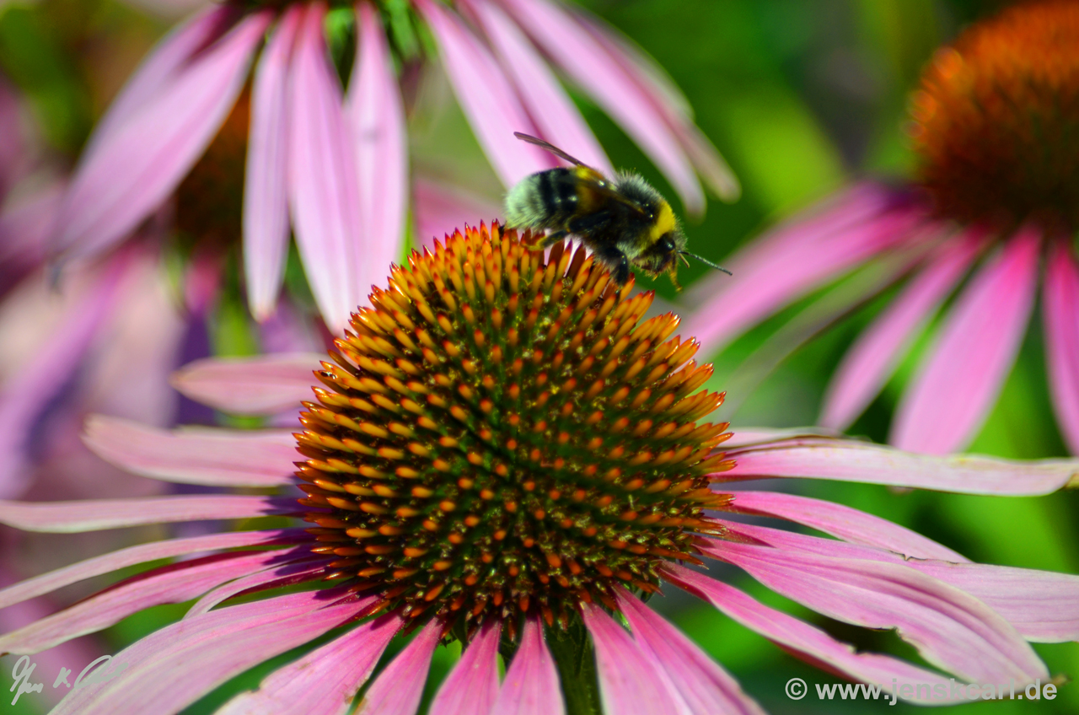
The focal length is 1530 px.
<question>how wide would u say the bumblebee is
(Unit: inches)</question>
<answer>0.3 inches, roughly.</answer>
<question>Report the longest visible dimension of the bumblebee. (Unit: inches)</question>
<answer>Approximately 0.8 inches.</answer>
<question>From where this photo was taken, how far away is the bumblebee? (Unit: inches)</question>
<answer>It's 5.4 inches away.</answer>
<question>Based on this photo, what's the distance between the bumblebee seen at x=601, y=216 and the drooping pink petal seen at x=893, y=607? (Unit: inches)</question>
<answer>roughly 1.7 inches</answer>
